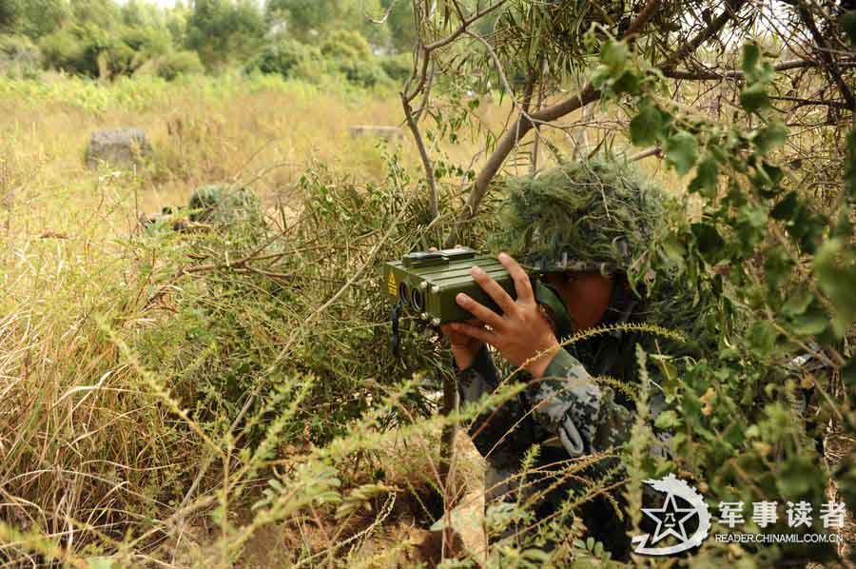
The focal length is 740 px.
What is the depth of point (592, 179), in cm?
122.2
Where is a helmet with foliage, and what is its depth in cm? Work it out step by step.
Position in the image: (583, 220)
Edges: (496, 220), (665, 218)
Size in pixels = √((665 - 496)² + (220 - 218)²) = 169 px
True size ≈ 27.6 cm
Distance = focal length · true size / size in pixels = 740 · 27.6 / 169 = 120.9 cm
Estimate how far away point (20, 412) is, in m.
1.172
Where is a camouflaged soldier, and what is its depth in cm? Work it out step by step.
Position in the image: (529, 333)
Edges: (537, 513), (586, 165)
Size in pixels = √((586 - 537)² + (513 - 165)²) = 351 px
True size ≈ 57.2 cm
Distance = focal length · true size / size in pixels = 740 · 57.2 / 351 = 120.6 cm
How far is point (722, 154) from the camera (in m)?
0.743
